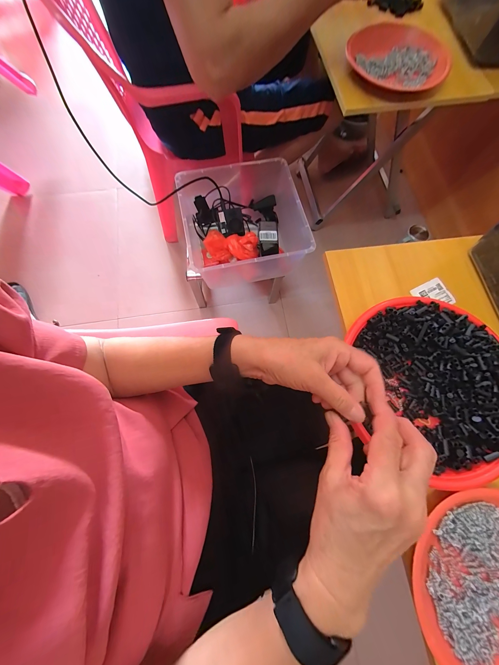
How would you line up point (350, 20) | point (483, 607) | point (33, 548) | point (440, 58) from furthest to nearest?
point (350, 20), point (440, 58), point (483, 607), point (33, 548)

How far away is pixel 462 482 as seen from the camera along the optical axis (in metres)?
0.290

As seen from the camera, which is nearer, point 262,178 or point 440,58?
point 440,58

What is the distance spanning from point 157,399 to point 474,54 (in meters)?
0.885

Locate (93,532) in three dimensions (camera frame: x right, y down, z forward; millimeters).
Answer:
(-120, 155, 190)

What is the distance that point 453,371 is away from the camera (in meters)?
0.325

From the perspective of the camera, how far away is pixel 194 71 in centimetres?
47.2

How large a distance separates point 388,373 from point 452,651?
287mm

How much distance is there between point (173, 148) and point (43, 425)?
0.783 m

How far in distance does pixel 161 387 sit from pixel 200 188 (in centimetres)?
58.0

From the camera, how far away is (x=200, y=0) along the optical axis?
35.9 centimetres

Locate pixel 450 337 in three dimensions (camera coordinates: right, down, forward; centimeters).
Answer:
(27.0, 0.6, 33.1)

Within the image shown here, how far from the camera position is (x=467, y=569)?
0.285 m

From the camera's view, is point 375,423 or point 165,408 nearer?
point 375,423

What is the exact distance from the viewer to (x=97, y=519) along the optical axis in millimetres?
196

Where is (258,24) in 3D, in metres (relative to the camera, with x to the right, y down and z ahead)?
(0.013, -0.440, 0.351)

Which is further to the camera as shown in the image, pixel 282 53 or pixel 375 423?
pixel 282 53

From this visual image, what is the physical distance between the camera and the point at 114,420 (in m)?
0.225

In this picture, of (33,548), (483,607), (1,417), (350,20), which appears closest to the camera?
(33,548)

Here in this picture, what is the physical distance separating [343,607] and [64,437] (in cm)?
24.6

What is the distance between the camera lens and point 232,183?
725mm

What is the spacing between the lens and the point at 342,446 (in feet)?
0.729

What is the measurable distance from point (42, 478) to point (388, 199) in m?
1.252
